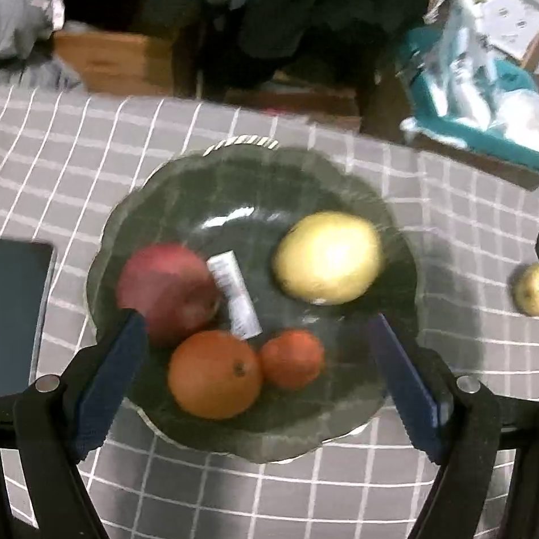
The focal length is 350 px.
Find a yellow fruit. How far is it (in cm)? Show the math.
Location: (330, 257)
Endpoints: (281, 242), (377, 274)
Span in pixels = √((377 − 281)² + (274 − 242)²) = 101 px
Physical span ≈ 7.4 cm
Depth = focal length × physical span / span in pixels = 350 × 7.4 / 101 = 25.6 cm
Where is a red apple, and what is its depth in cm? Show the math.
Location: (165, 280)
Endpoints: (135, 253), (200, 328)
Span in pixels = √((200 − 135)² + (328 − 253)²) = 99 px
Physical span ≈ 6.5 cm
Depth = focal length × physical span / span in pixels = 350 × 6.5 / 99 = 23.0 cm
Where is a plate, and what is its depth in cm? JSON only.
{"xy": [235, 198], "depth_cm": 31.3}
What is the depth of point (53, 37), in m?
0.65
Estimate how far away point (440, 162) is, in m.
0.34
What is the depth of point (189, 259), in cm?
22.7
